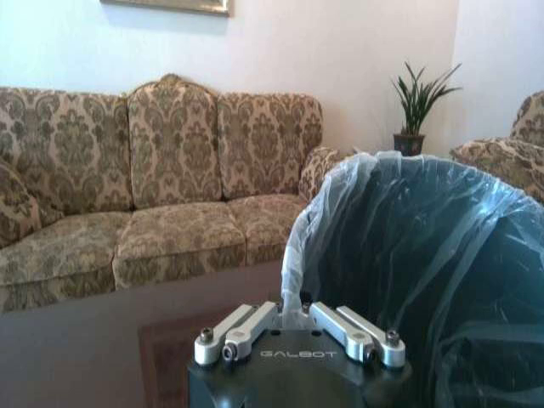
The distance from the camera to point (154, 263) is 1150 millimeters.
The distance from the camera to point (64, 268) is 1068 millimeters.
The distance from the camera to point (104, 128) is 1577 millimeters.
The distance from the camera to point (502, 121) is 2414 millimeters.
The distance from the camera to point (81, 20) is 1699 millimeters.
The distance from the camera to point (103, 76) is 1784 millimeters.
